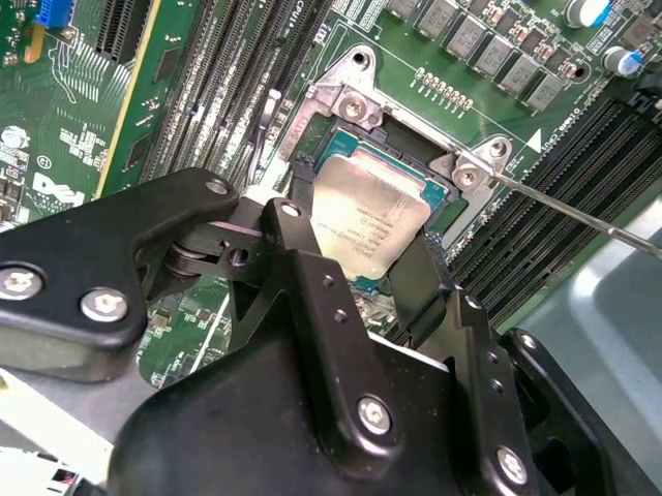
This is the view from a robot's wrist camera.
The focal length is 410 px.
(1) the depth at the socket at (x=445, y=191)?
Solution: around 5.7 inches
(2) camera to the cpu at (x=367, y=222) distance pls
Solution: around 5.8 inches
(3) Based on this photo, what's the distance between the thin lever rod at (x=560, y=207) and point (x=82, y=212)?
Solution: around 4.5 inches
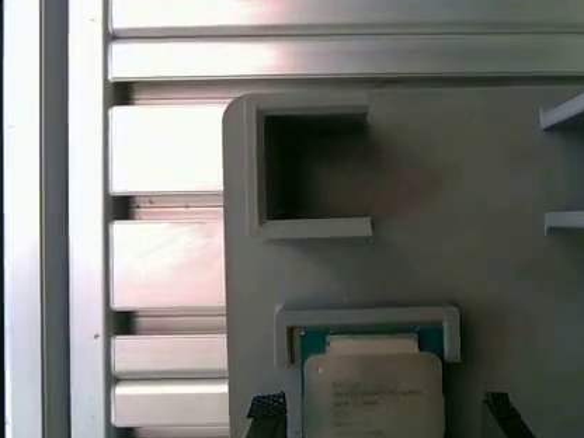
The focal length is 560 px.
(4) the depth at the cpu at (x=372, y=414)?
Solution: around 6.7 inches
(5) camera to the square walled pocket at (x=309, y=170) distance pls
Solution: around 7.4 inches
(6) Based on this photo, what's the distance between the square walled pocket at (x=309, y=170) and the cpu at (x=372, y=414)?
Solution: around 3.2 inches
